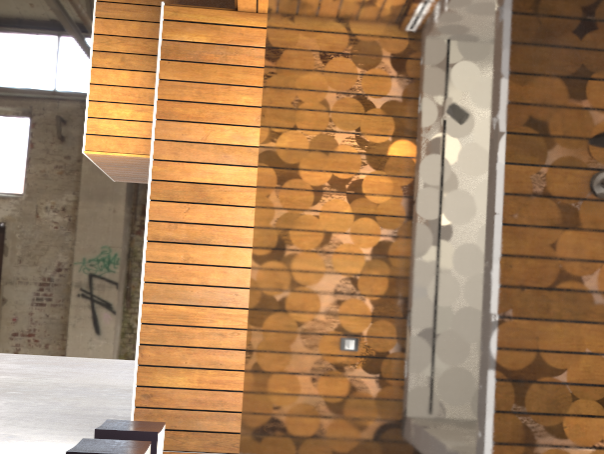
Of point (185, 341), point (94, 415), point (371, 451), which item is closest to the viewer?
point (371, 451)

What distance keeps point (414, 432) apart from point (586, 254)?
38 cm

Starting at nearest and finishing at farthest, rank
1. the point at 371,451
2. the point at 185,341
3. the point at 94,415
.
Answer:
the point at 371,451 → the point at 185,341 → the point at 94,415

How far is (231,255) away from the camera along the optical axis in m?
5.81

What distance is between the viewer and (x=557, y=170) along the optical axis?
137 cm

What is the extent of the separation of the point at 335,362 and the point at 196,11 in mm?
4951

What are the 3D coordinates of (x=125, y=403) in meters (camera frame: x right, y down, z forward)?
(-1.88, 1.87, 9.41)

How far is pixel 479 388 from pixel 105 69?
20.3 feet

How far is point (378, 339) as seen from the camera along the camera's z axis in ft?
4.37

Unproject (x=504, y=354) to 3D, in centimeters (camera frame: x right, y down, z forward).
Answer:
(31, 19, 134)

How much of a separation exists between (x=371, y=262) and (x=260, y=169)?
0.72 feet

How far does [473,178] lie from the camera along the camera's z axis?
1363 millimetres

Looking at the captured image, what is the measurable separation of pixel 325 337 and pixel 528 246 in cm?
34

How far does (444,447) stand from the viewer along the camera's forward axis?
1324 millimetres

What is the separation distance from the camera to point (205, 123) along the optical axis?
5895 millimetres

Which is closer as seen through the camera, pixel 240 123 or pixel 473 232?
pixel 473 232

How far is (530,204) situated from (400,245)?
0.21 meters

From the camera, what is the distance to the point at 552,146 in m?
1.37

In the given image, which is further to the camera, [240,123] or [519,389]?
[240,123]

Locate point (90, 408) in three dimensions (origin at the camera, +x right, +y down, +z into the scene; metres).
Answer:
(-2.11, 1.81, 8.82)

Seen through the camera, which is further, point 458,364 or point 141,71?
point 141,71

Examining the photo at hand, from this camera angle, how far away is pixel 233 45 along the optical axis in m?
5.95

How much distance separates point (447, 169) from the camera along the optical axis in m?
1.36
